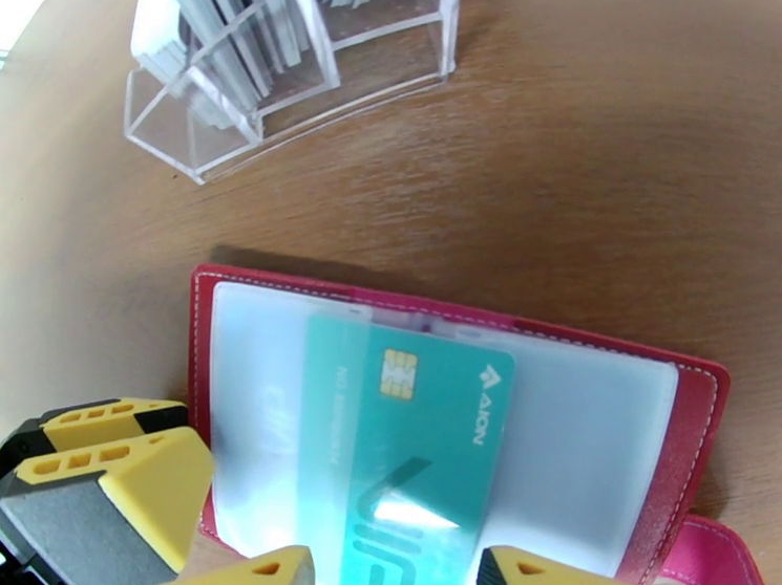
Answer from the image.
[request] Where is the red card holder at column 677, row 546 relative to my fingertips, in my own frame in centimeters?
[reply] 7.1 centimeters right, then 1.2 centimeters down, then 0.1 centimeters back
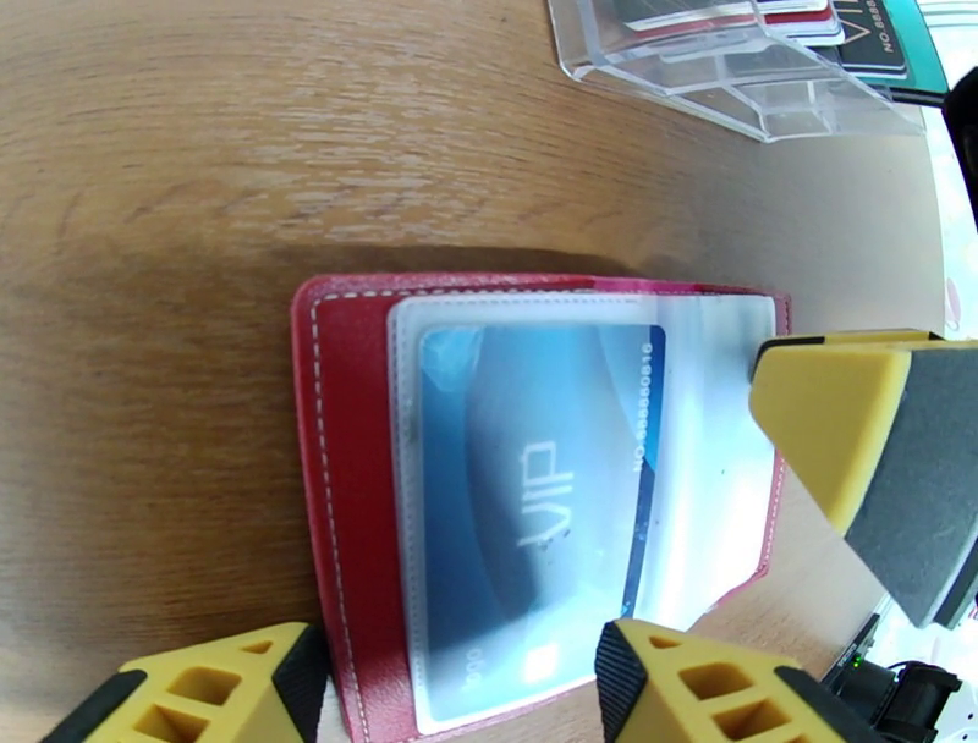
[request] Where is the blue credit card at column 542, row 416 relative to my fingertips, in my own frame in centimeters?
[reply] 1.1 centimeters right, then 3.8 centimeters up, then 1.9 centimeters forward
